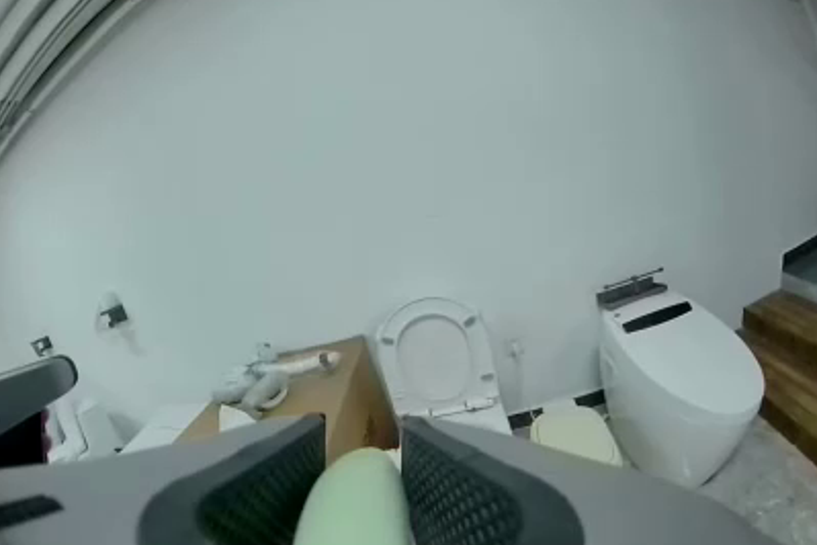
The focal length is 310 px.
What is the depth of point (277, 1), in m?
1.010
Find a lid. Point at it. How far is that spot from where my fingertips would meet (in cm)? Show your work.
Where the fingertips would meet: pixel (349, 416), depth ≈ 10.7 cm
Lid: pixel (435, 351), depth ≈ 98.5 cm
Forward = object depth − fingertip depth = 98.5 − 10.7 = 87.8 cm
Right of the fingertips ≈ 22.4 cm
Down from the fingertips ≈ 21.2 cm
Total distance = √(forward² + right² + down²) = √(87.8² + 22.4² + 21.2²) = 93.1 cm
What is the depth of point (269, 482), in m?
0.076
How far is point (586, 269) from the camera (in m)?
1.065
